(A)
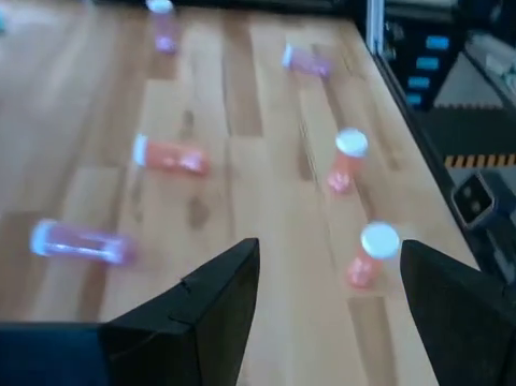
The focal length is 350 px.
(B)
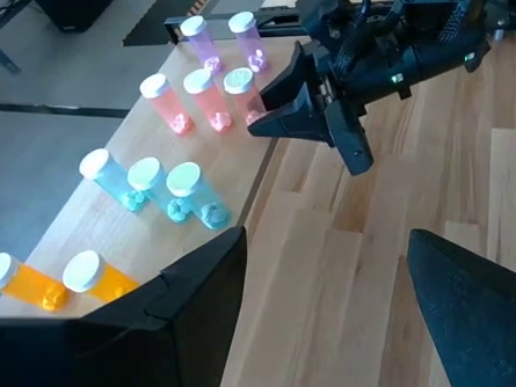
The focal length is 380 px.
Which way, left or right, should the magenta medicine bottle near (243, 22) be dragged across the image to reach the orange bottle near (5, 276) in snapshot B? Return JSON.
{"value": "left"}
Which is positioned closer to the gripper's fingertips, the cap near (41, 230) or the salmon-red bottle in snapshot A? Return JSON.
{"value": "salmon-red bottle"}
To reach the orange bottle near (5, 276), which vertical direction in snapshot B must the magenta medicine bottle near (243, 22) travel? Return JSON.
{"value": "down"}
